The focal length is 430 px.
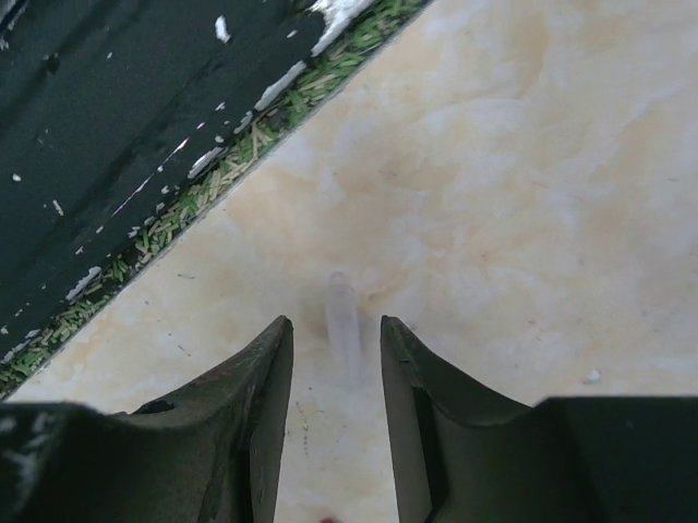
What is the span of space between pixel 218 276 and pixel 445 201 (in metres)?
0.09

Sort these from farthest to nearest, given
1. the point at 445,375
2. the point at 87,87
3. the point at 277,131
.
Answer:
the point at 277,131 → the point at 87,87 → the point at 445,375

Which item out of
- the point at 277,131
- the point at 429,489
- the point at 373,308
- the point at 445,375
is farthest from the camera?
the point at 373,308

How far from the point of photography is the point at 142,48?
0.12 meters

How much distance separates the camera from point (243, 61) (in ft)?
0.41

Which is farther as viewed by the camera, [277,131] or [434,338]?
[434,338]

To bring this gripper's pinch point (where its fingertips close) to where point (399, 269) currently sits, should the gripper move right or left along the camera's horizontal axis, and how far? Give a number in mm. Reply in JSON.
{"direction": "right", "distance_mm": 23}

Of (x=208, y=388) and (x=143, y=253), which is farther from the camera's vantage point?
(x=143, y=253)

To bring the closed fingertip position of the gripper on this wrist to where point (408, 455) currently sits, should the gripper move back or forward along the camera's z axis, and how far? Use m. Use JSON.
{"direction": "back", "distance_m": 0.061}

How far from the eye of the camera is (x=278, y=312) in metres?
0.16

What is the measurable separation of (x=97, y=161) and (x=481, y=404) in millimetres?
130

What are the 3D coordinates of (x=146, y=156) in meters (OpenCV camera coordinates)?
(-0.063, -0.034, 0.133)

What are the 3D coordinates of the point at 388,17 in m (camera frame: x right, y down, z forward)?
(0.013, -0.079, 0.135)

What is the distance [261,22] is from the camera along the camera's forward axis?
12.1cm

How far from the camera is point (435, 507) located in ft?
0.22

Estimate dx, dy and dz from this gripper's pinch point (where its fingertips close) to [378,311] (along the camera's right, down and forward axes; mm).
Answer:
(15, -2, 18)

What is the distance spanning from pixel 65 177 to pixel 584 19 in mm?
168

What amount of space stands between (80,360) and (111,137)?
90mm

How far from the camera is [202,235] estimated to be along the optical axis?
0.486 feet

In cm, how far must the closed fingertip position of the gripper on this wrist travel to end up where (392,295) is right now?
2.7

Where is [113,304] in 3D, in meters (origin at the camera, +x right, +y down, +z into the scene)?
(-0.087, 0.015, 0.157)

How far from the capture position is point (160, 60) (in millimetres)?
122

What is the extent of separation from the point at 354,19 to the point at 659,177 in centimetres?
12.1

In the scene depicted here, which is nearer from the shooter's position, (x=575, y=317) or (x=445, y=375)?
(x=445, y=375)

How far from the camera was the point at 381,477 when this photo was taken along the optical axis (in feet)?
0.68

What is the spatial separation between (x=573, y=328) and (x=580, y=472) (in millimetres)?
166

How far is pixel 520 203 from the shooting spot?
152 mm
